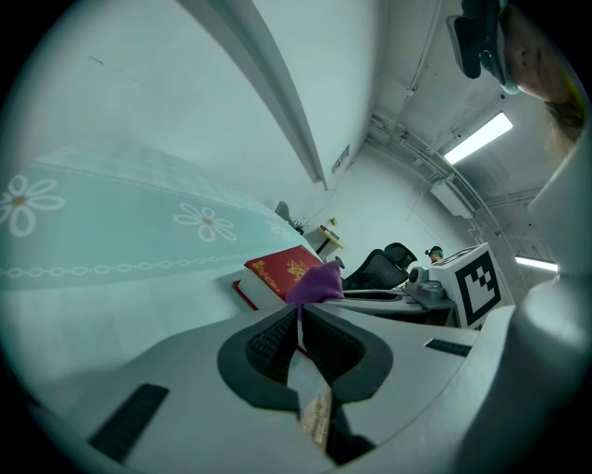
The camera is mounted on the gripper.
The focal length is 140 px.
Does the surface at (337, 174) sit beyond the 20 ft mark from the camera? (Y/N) N
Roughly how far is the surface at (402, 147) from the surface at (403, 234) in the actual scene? Measured in 3D, the distance from the surface at (402, 147) to the surface at (403, 234) is 5.9 ft.
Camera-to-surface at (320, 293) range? The camera's distance to the surface at (320, 293) comes out to 0.5 ft.
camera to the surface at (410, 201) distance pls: Along the camera's viewing axis, the surface at (410, 201) is 8.1 ft out.
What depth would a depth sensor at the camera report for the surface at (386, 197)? Relative to the camera, the surface at (386, 197) sits at a depth of 8.6 ft.
